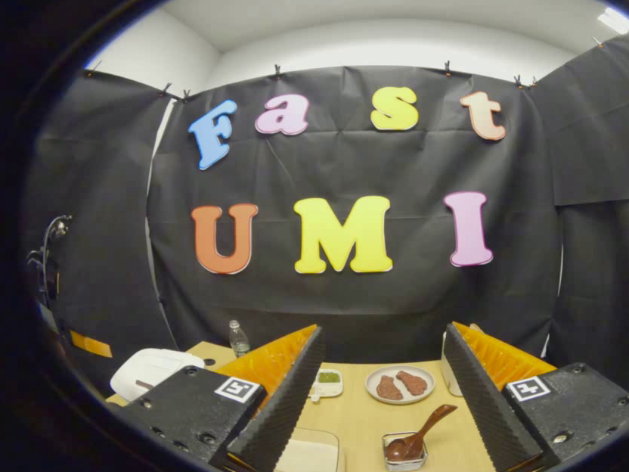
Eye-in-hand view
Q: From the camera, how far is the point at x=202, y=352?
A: approximately 85.6 cm
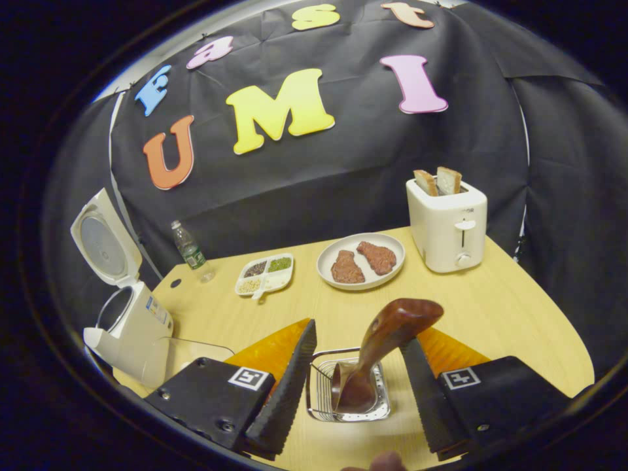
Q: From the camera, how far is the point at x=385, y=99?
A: approximately 51.4 cm
